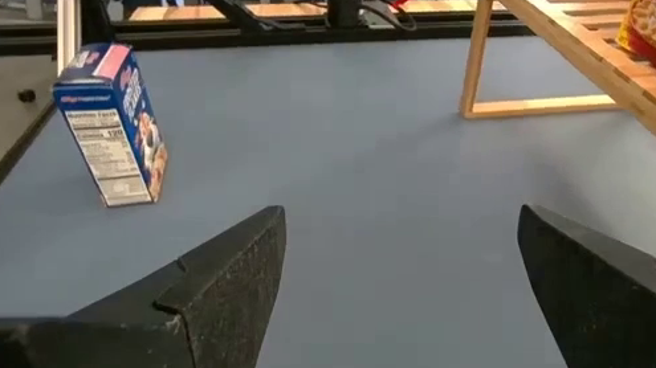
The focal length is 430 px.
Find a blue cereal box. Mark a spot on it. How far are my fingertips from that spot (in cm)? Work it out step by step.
Where the fingertips would meet: at (413, 226), depth ≈ 10.9 cm
Blue cereal box: at (102, 102), depth ≈ 32.0 cm
Ahead = object depth − fingertip depth = 32.0 − 10.9 = 21.1 cm
Right of the fingertips ≈ -21.2 cm
Down from the fingertips ≈ -5.7 cm
Straight-line distance = √(ahead² + right² + down²) = √(21.1² + (-21.2)² + (-5.7)²) = 30.4 cm
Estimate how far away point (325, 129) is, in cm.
49.1
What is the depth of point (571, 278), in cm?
8.3
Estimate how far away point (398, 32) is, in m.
0.690
